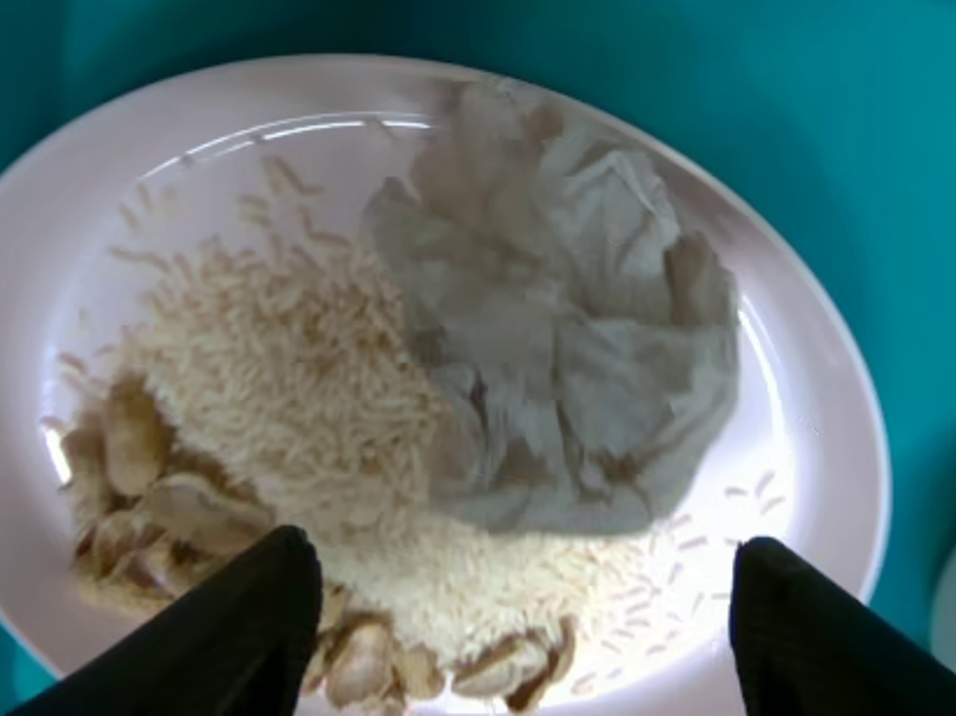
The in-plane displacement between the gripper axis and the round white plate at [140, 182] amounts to 6.6 cm to the left and 3.3 cm up.
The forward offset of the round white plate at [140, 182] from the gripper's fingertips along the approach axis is 5.4 cm.
